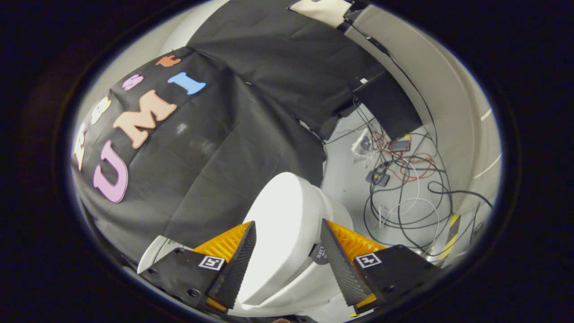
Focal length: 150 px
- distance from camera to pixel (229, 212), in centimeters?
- Roughly 67.6 centimeters.
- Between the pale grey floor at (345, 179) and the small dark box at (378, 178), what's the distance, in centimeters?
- I'd say 23.0 centimeters.
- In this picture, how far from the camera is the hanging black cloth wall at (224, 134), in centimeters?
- Maybe 76.8 centimeters.
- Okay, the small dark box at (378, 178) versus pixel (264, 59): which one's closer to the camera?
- That would be the small dark box at (378, 178).
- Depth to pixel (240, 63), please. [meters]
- Somewhere near 0.776 meters.
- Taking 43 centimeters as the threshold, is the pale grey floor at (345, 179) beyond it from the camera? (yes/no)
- yes
